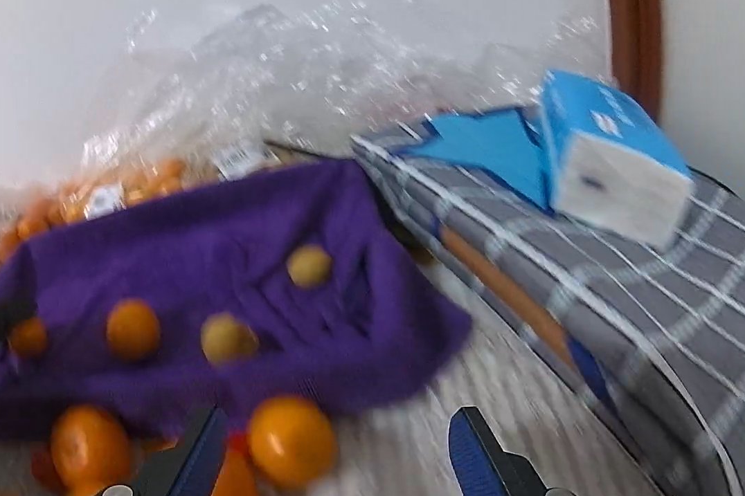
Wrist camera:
(1) Of the dull yellow-brown round fruit seen at <311, 265> and the brownish round fruit seen at <130, 324>, how many sit further right in the photo than the brownish round fruit seen at <130, 324>: none or one?
Solution: one
(2) If the arm picks up the blue-and-white tissue pack and sets it down on the dull yellow-brown round fruit seen at <311, 265>, is its sideways motion in the image leftward?
Solution: yes
(3) If you packed items into a bag while scanning the picture left to right, would the blue-and-white tissue pack go in after the brownish round fruit seen at <130, 324>?
Solution: yes
(4) In pixel coordinates with the origin at the top-left and y increasing downward, which has the larger y value: the brownish round fruit seen at <130, 324> or the blue-and-white tissue pack?
Solution: the brownish round fruit
